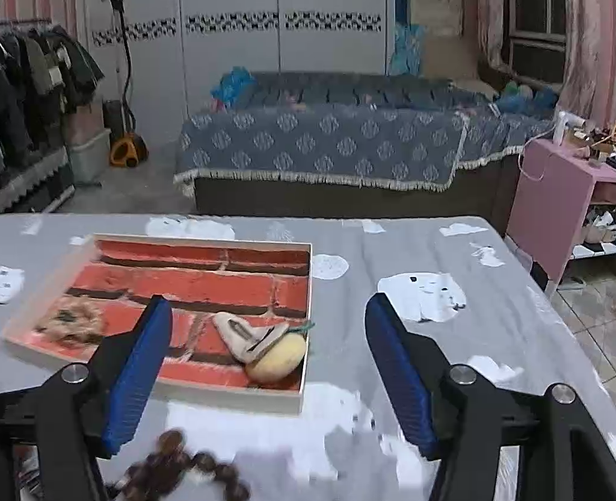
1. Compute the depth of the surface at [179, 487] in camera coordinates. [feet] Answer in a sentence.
The estimated depth of the surface at [179, 487] from the camera is 0.8 feet.
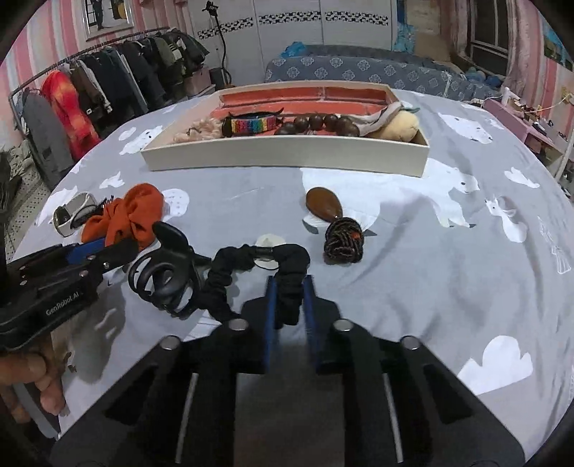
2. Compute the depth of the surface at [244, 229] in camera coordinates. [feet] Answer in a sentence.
The estimated depth of the surface at [244, 229] from the camera is 0.5 feet.
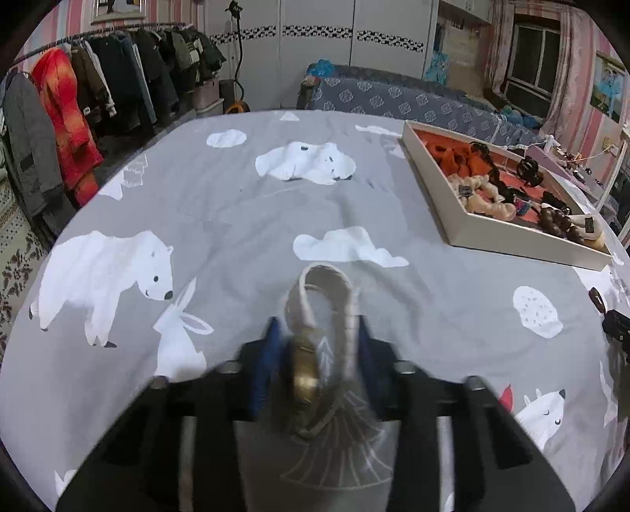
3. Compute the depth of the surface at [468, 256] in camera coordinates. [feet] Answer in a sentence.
The estimated depth of the surface at [468, 256] from the camera is 0.6 feet.
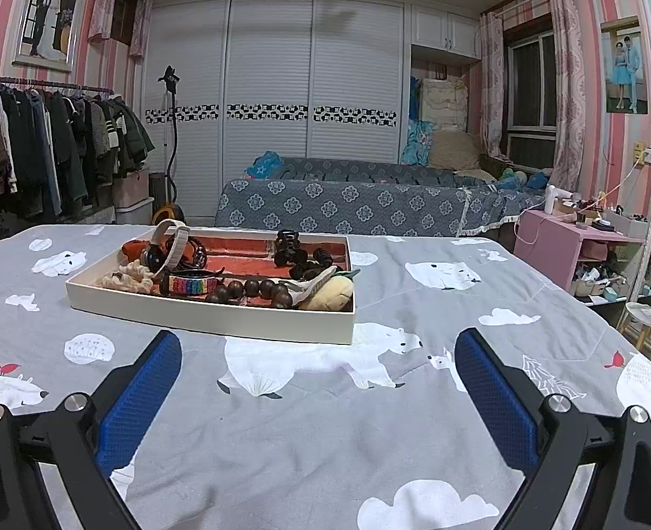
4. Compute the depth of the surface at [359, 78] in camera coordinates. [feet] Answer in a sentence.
The estimated depth of the surface at [359, 78] from the camera is 10.4 feet.
